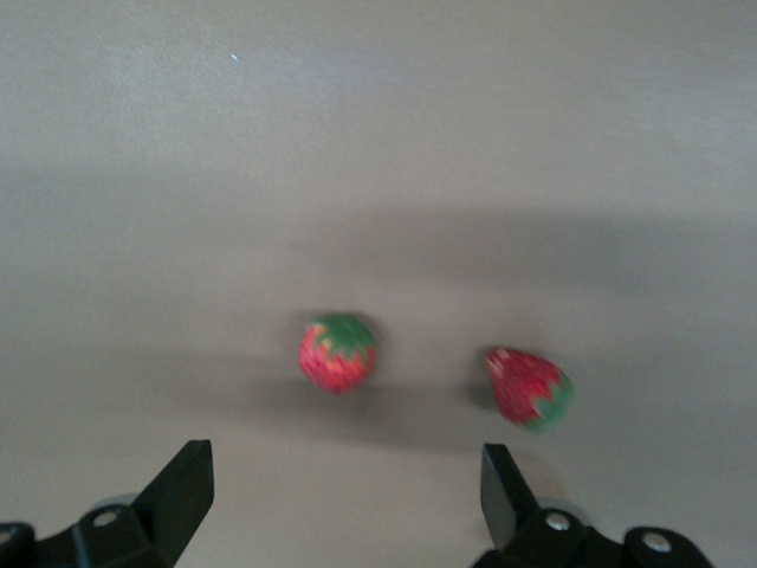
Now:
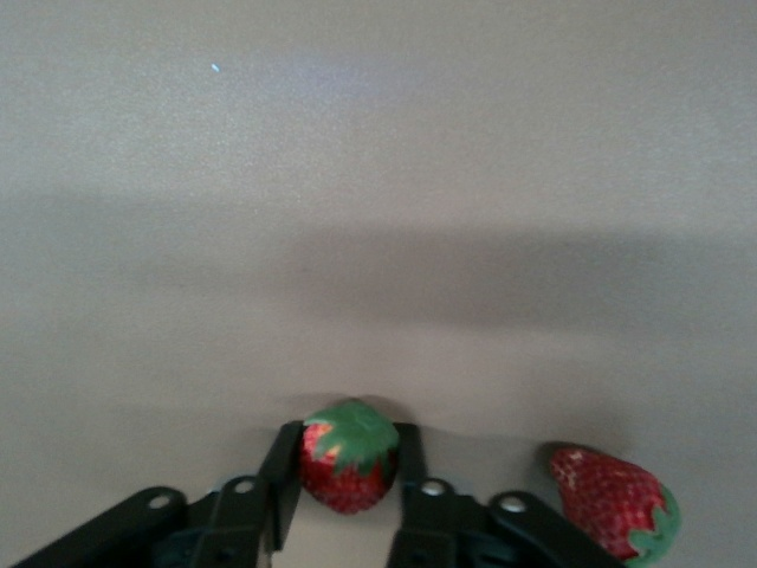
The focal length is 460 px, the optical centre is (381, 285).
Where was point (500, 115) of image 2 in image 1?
[451, 97]
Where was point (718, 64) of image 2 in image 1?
[612, 61]
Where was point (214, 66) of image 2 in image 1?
[233, 56]
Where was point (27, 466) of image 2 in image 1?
[92, 365]
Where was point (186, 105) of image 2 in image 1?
[212, 86]
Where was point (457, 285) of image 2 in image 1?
[417, 227]
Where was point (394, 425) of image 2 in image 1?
[371, 333]
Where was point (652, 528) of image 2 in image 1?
[550, 398]
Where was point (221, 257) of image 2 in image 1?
[240, 204]
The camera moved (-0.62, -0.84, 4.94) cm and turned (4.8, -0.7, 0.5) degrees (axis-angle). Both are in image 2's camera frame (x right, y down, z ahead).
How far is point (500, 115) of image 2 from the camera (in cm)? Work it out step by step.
Same point in image 1: (451, 97)
Lens distortion: small
With the camera's turn undone = (451, 97) rotated by (-4.8, 0.7, -0.5) degrees = (453, 140)
Parallax in x = 453 - 500 = -47 px
Pixels from centre = 453 - 381 = 72 px
Depth = (focal length · move right - pixels from centre · move ahead) / parallax = (460 · (-0.62) - 72 · 4.94) / (-47) = (-285.2 - 355.68) / (-47) = -640.88 / (-47) = 13.6 cm
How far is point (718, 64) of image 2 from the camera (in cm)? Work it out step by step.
Same point in image 1: (612, 61)
Lens distortion: small
With the camera's turn undone = (612, 61) rotated by (-4.8, 0.7, -0.5) degrees = (609, 104)
Parallax in x = 609 - 718 = -109 px
Pixels from centre = 609 - 381 = 228 px
Depth = (focal length · move right - pixels from centre · move ahead) / parallax = (460 · (-0.62) - 228 · 4.94) / (-109) = (-285.2 - 1126.32) / (-109) = -1411.52 / (-109) = 12.9 cm
